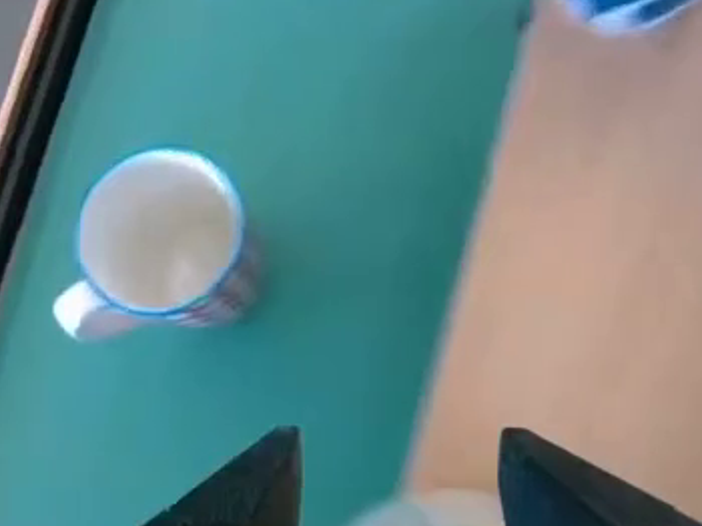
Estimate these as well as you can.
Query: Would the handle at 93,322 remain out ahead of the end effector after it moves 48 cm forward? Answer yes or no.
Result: no
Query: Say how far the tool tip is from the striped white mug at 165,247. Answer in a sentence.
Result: The separation between the fingertips and the striped white mug at 165,247 measures 25.5 cm.
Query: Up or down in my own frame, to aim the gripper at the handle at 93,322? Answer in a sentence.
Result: In the end effector's frame, pointing straight at the handle at 93,322 requires the gripper to move down.
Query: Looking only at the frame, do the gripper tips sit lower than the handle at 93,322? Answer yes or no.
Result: Yes.
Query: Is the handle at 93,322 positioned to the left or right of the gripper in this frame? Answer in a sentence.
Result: To grasp the handle at 93,322, the jaws have to slide left.
